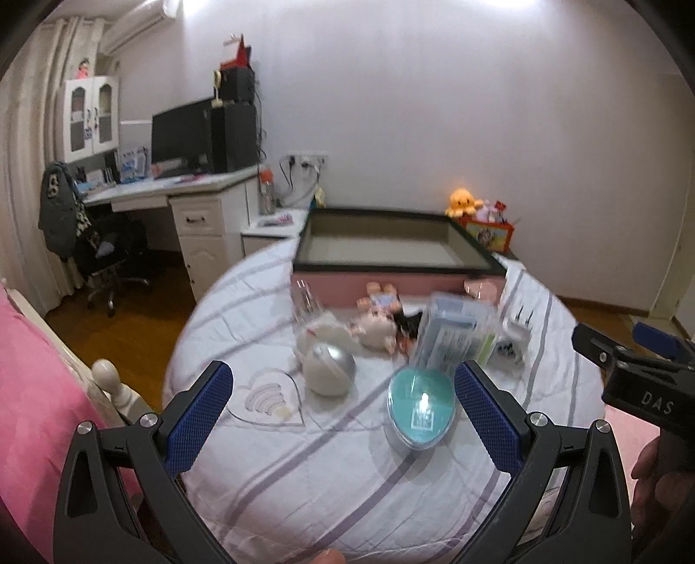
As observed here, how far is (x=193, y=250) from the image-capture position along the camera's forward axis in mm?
1180

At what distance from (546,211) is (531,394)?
5.462 feet

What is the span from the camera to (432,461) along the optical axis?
15.8 centimetres

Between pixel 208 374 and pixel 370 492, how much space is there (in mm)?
136

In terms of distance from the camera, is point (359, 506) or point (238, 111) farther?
point (238, 111)

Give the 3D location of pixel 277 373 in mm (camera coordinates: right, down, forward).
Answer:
(-58, 79, 229)

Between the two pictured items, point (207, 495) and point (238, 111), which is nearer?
point (207, 495)

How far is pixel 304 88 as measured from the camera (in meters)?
1.18

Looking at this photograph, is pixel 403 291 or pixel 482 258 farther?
pixel 482 258

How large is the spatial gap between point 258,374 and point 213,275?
118.6 cm

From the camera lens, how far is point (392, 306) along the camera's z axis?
0.27 meters

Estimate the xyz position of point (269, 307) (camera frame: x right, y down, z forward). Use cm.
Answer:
(-8.6, 2.6, 31.3)

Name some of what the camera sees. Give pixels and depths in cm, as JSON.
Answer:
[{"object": "teal oval tin", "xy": [421, 408], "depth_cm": 16.9}, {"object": "round striped-cloth table", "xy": [278, 481], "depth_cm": 14.4}]

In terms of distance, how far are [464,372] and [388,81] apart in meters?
1.52

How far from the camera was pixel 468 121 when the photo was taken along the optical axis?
3.741 ft

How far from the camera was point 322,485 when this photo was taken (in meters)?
0.14

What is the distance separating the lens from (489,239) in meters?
1.25

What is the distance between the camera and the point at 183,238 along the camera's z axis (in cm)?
114.9
